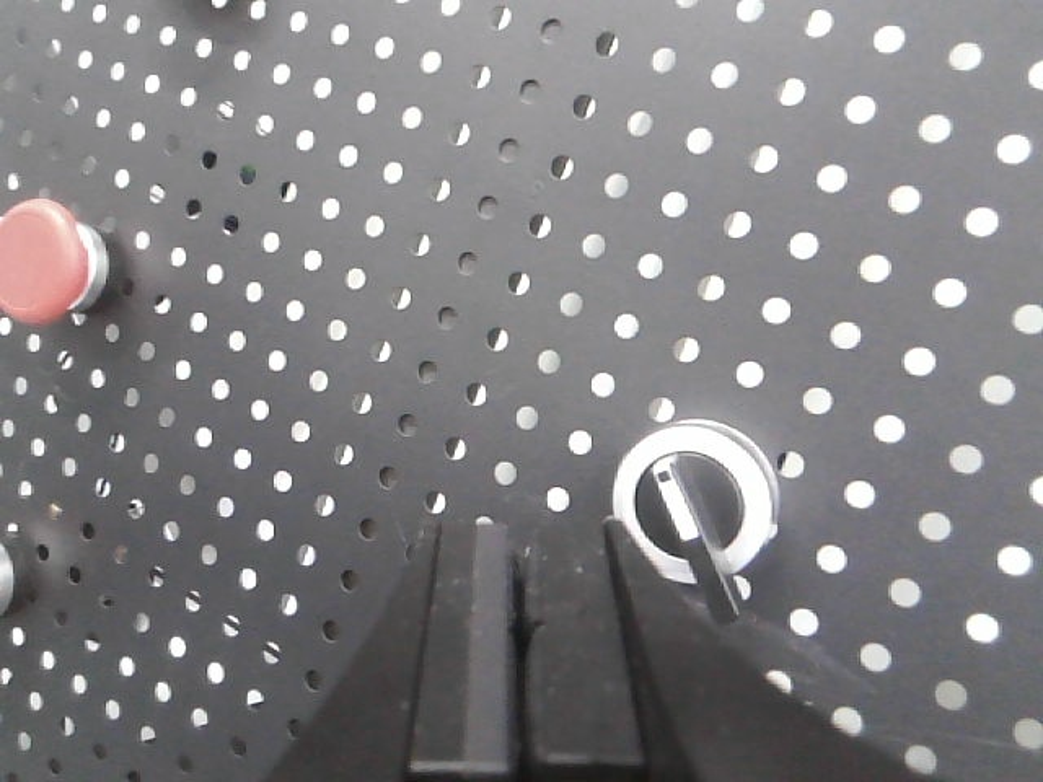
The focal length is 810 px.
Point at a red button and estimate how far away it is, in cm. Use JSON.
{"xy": [44, 261], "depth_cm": 26.3}
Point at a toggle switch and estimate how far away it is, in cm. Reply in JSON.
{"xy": [696, 504], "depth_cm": 19.5}
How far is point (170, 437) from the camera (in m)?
0.267
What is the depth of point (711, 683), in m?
0.073
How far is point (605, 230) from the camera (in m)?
0.216
